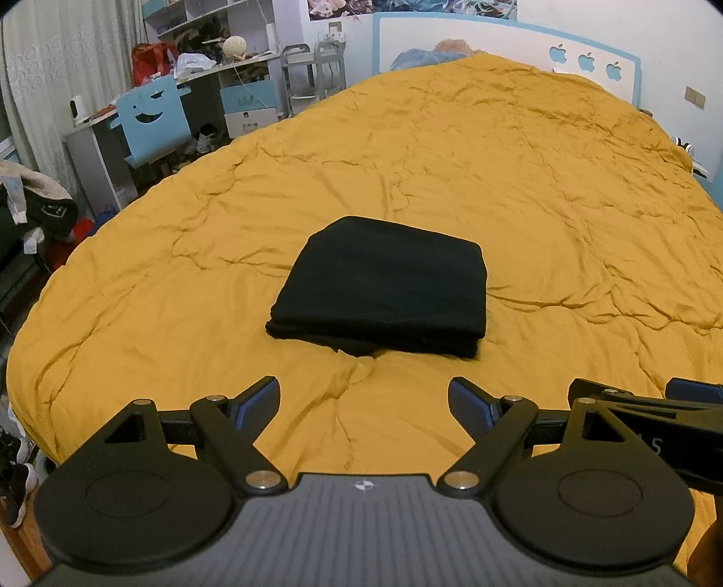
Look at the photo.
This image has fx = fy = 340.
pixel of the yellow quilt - (519, 190)
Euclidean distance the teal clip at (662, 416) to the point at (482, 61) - teal clip not visible
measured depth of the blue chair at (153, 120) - 136.8 centimeters
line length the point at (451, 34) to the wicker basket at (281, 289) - wicker basket not visible
